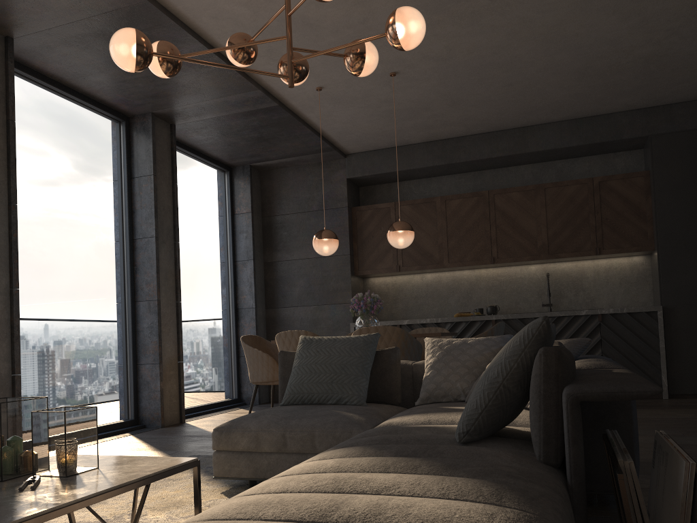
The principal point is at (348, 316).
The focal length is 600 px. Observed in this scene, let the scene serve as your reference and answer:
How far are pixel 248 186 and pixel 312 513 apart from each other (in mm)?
6717

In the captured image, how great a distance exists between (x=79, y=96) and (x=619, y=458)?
524cm

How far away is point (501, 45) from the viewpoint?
484cm

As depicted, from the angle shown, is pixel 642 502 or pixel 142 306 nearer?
pixel 642 502

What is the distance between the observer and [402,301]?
25.2 ft

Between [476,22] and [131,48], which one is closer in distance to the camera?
[131,48]

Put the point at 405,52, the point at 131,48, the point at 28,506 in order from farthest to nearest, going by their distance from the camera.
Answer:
the point at 405,52 > the point at 131,48 > the point at 28,506

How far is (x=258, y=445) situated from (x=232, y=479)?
0.79ft

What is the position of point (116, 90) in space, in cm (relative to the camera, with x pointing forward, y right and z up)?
(524, -202, 197)

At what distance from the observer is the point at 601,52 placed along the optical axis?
16.6ft

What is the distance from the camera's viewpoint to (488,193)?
7011 mm

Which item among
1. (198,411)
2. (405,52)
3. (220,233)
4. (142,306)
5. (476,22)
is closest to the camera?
(476,22)

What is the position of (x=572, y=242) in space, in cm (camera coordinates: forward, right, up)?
(669, 250, 83)

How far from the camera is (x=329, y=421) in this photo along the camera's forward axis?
2891mm

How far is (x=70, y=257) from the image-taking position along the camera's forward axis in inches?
200

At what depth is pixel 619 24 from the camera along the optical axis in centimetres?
459

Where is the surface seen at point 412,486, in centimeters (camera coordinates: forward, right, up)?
(142, 15, -40)

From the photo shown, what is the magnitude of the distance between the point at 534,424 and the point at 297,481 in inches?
29.4

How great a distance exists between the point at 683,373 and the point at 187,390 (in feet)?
17.1

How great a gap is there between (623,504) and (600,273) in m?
5.84

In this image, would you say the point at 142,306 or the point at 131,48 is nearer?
the point at 131,48

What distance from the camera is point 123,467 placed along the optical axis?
2.14 metres

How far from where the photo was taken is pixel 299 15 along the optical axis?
4263mm
